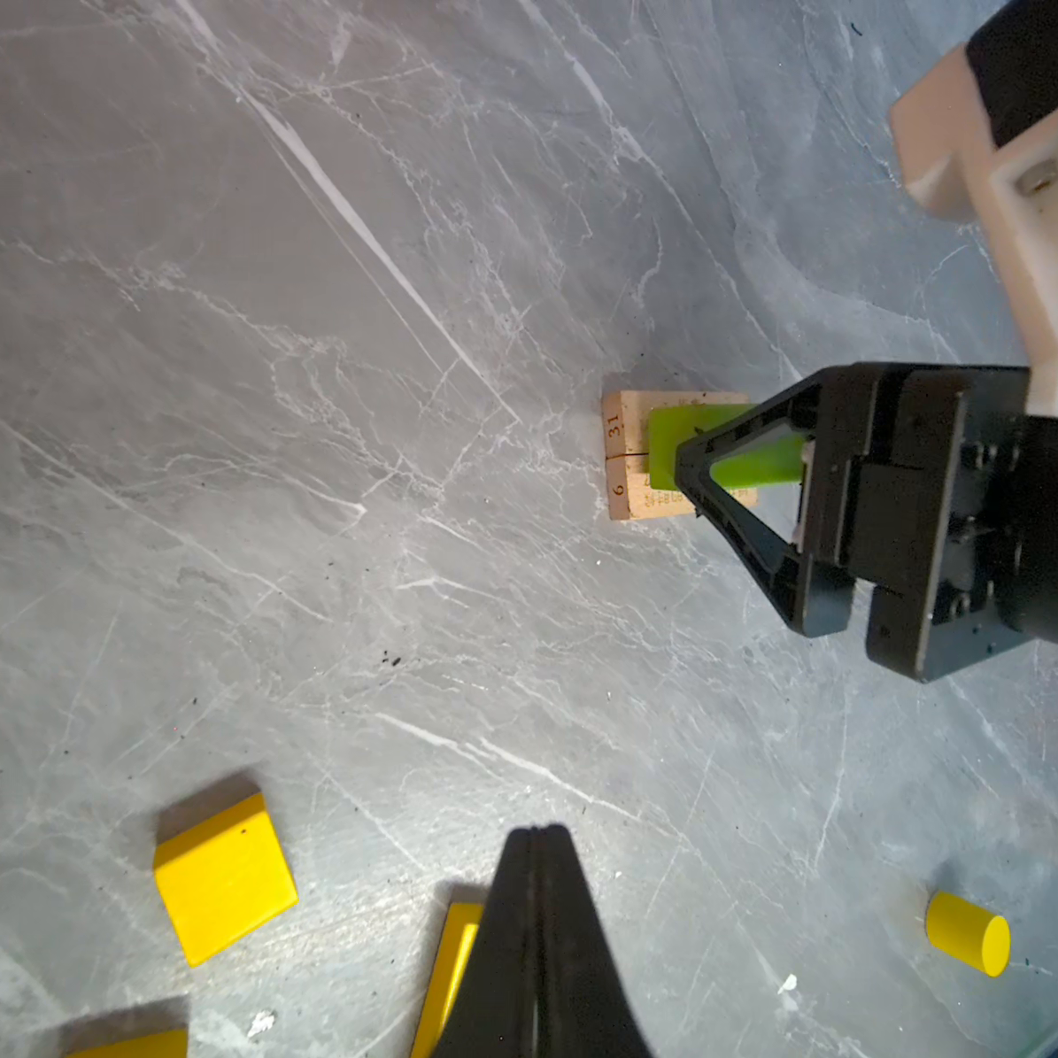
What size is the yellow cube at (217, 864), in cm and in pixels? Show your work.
Real size ≈ 3.3 cm
Endpoints: (197, 825), (251, 931)
Apparent size = sqrt((251 - 197)^2 + (931 - 825)^2) = 119 px
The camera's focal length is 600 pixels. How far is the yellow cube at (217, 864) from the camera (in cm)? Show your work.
Distance = focal length * real size / apparent size = 600 * 3.3 / 119 = 16.6 cm
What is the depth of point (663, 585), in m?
0.268
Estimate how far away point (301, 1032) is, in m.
0.191
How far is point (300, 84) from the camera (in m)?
0.202
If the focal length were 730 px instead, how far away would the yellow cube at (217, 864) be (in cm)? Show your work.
Distance = focal length * real size / apparent size = 730 * 3.3 / 119 = 20.2 cm
